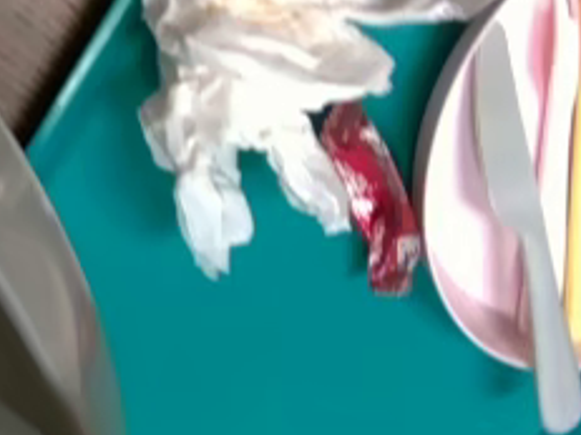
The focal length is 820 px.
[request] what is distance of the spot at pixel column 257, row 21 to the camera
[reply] 23.5 cm.
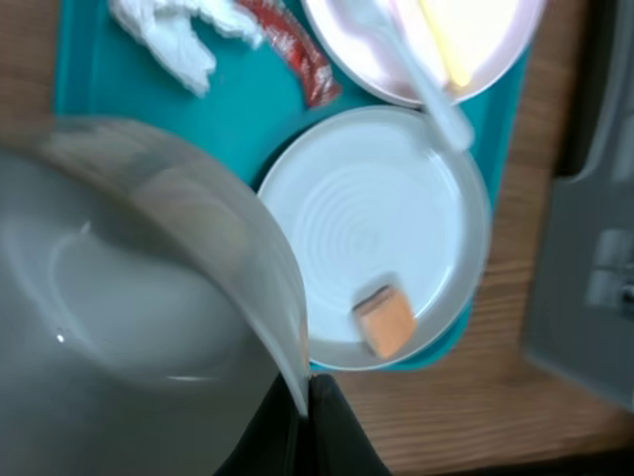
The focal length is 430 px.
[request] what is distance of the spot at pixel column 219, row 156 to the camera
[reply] 27.6 cm.
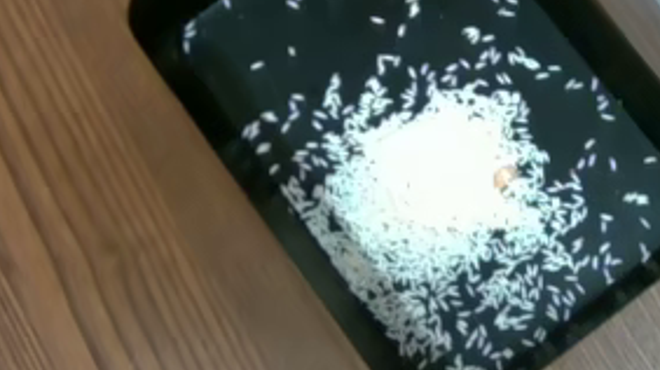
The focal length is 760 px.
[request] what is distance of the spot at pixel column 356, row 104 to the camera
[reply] 41.0 cm.
